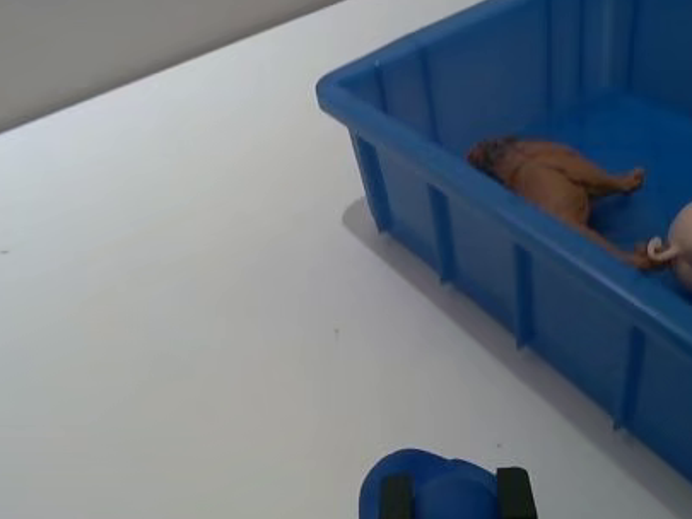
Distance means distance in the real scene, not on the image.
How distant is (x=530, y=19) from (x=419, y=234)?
0.380 feet

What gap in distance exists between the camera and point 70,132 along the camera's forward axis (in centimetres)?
43.1

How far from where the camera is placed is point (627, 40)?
321mm

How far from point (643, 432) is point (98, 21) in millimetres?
415

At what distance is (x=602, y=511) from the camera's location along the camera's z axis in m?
0.19

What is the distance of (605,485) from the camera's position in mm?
193

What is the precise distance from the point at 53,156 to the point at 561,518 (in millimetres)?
349

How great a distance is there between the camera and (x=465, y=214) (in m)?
0.22

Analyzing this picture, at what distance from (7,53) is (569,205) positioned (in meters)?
0.37

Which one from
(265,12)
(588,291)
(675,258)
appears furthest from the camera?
(265,12)

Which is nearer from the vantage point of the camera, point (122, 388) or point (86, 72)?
point (122, 388)

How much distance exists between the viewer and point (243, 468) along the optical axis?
0.23m

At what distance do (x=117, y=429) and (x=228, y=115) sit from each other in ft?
0.72

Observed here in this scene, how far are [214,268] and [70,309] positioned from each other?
0.06 meters

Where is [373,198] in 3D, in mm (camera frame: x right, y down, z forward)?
(12, -25, 285)

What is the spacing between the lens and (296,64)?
45.0 centimetres

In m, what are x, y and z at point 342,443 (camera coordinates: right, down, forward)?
(-0.001, 0.062, 0.227)

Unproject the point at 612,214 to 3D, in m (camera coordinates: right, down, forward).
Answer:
(0.113, -0.019, 0.277)

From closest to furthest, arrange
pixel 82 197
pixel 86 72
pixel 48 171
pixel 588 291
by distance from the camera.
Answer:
pixel 588 291
pixel 82 197
pixel 48 171
pixel 86 72

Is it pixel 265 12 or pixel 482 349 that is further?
pixel 265 12

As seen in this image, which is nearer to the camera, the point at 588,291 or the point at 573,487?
the point at 588,291

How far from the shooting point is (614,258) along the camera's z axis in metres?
0.16

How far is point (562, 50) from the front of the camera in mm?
318
